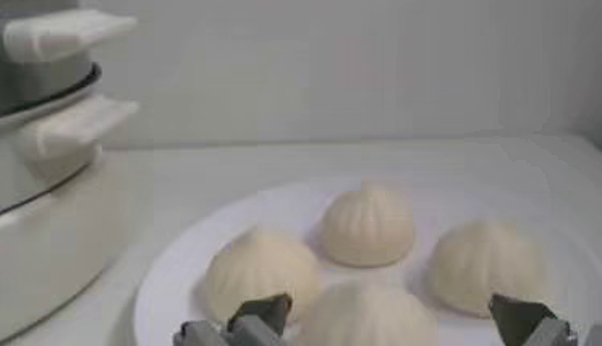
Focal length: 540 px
### Which is farther away in this picture, the spot at column 423, row 217 or the white plate near column 169, row 306?
The spot at column 423, row 217

### what is distance of the spot at column 25, row 290 to the camera
I need it in cm. Round it.
36 cm

### What's the straight distance from the spot at column 306, row 50 over to the white plate near column 169, row 306 (cm)? Round it.
39 cm

### Camera distance of the spot at column 559, row 81 (cm)? Round it.
63 cm

### What depth would a depth sensor at the camera report for the spot at column 575, row 102 (cm)? Round it.
64 cm

### Give me the depth of the spot at column 211, row 20. I need it in cm. Round it.
65 cm

### Estimate the camera's range to the spot at column 47, row 8. I need it in cm. Round it.
35 cm

### how far is it the spot at column 211, row 20 to the spot at column 423, row 217
I need it in cm. Round it.
36 cm

